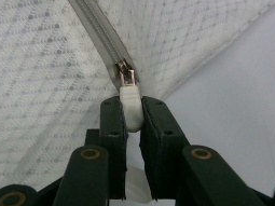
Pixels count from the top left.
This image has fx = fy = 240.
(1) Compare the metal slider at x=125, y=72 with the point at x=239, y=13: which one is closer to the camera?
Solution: The metal slider at x=125, y=72.
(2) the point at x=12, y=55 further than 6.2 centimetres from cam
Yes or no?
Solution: Yes.
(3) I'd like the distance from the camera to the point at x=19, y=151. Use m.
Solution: 0.12 metres.
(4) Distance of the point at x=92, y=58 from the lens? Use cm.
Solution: 11 centimetres.
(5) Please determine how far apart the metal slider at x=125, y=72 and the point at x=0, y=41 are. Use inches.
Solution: 3 inches.
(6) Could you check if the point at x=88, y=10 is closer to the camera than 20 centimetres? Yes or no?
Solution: Yes.
